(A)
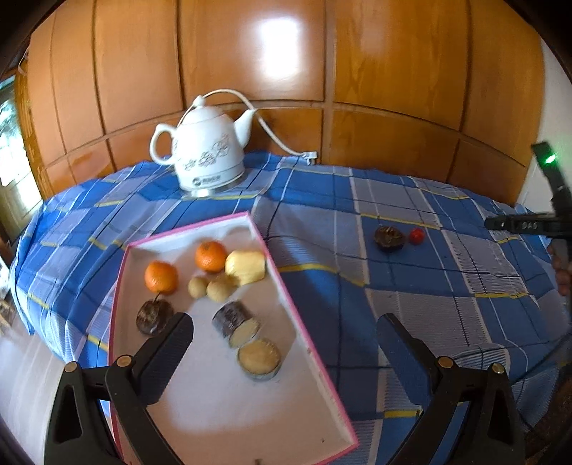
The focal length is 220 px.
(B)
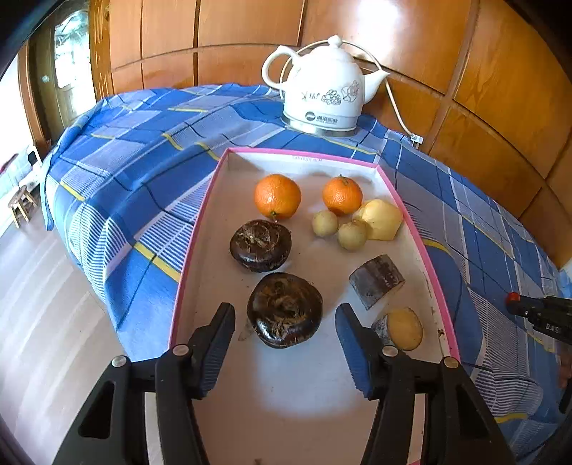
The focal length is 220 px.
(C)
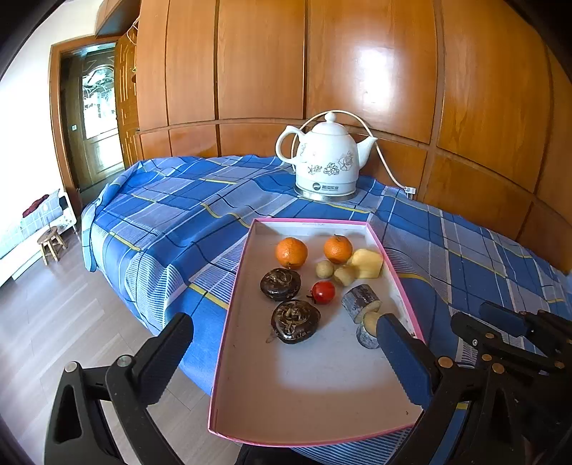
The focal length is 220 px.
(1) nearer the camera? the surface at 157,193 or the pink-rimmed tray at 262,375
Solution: the pink-rimmed tray at 262,375
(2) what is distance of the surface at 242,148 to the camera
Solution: 77.3 cm
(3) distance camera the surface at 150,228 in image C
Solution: 38.3 cm
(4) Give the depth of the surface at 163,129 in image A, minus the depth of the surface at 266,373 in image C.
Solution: 17.4 cm
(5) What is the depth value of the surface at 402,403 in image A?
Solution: 14.2 cm
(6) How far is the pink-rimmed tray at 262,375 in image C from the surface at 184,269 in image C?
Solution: 17.7 cm
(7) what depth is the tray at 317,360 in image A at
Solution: 15.4 cm
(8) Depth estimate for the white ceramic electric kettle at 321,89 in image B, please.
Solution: 28.9 cm
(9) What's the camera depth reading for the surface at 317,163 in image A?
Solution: 55.3 cm
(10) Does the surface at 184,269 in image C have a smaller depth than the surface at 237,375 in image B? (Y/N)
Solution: N
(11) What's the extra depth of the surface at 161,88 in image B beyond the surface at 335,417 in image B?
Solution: 43.2 cm
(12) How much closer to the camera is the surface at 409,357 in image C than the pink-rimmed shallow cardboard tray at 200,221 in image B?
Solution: 9.5 cm
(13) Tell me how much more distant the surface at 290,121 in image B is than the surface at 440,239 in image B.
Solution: 16.0 cm
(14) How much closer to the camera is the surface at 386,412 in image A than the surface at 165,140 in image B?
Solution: 13.1 cm
